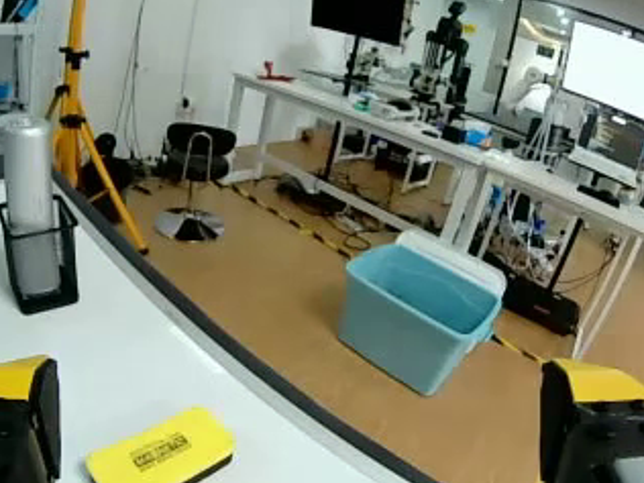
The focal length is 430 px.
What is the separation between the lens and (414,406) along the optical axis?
143.4 centimetres

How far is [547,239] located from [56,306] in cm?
309.9

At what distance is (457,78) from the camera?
12.316ft

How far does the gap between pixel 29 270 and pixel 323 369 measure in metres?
1.279

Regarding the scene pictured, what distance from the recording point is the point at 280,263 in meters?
2.095

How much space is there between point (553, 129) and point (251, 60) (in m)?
2.324

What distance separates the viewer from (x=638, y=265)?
9.850ft

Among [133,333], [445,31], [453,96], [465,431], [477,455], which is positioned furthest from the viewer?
[453,96]

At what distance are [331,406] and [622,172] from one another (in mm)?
1618

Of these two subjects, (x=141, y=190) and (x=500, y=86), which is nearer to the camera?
(x=141, y=190)

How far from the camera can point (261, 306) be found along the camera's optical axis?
5.825 ft

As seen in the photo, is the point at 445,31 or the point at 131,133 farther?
the point at 445,31

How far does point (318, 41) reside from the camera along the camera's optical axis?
3.649 m

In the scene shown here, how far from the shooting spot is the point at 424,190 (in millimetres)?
3662

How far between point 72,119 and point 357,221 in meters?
1.770

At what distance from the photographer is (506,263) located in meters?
2.499

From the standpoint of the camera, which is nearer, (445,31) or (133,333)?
(133,333)

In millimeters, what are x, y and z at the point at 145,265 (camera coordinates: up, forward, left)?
(-35, 512, 222)

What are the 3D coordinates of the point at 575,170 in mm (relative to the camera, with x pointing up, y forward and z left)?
(298, 1775, -1215)

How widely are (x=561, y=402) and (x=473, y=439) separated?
1484 mm

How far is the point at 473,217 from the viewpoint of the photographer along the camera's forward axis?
1828mm

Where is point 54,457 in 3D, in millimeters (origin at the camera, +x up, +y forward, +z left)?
(-47, 68, 54)

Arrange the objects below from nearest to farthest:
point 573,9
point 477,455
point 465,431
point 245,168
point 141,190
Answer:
1. point 477,455
2. point 465,431
3. point 141,190
4. point 245,168
5. point 573,9
